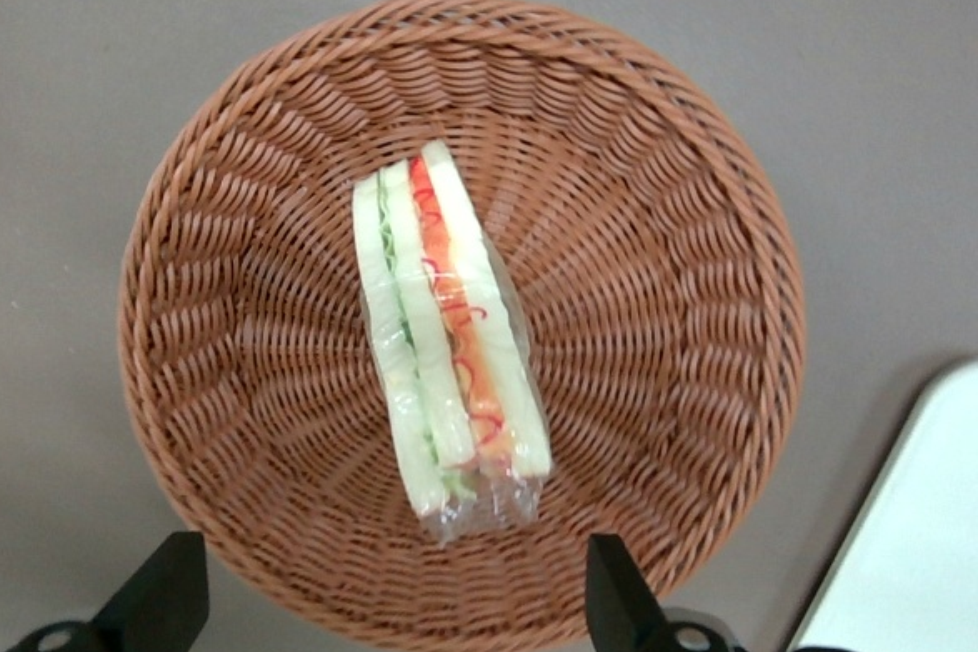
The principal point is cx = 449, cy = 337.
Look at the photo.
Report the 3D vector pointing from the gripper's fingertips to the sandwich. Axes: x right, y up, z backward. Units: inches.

(0.4, 2.1, -2.6)

